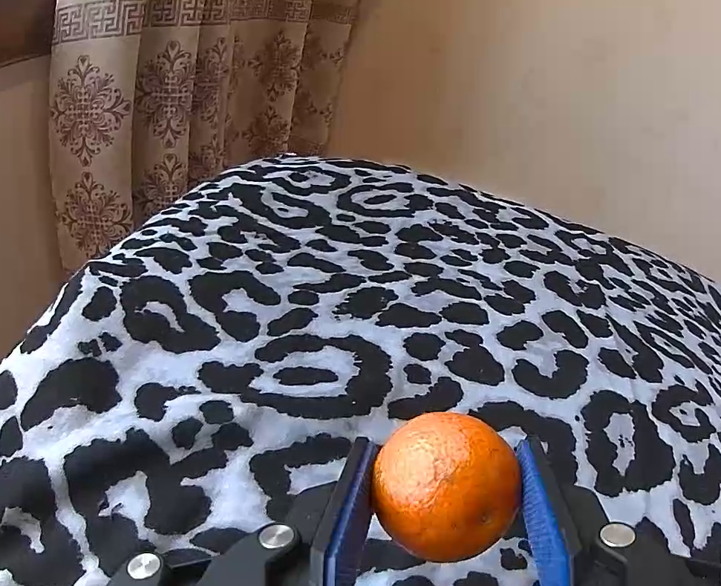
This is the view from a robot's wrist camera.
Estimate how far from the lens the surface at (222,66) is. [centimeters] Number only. 64.3
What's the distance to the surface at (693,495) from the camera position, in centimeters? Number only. 19.8
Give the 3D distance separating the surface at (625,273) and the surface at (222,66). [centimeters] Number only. 64.3
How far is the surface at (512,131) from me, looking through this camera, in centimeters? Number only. 108.0
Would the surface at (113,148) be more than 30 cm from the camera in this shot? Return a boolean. True
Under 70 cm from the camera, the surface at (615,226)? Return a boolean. False
